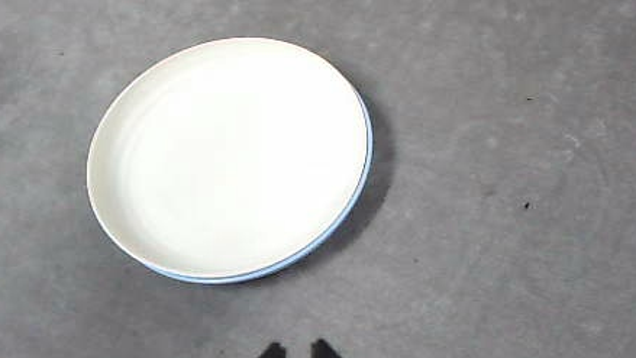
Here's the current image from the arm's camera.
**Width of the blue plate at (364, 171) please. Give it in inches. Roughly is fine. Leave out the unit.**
8

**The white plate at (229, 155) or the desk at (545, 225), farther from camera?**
white plate

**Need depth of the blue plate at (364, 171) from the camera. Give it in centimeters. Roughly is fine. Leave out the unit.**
43

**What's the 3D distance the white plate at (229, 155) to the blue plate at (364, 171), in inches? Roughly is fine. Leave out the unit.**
4

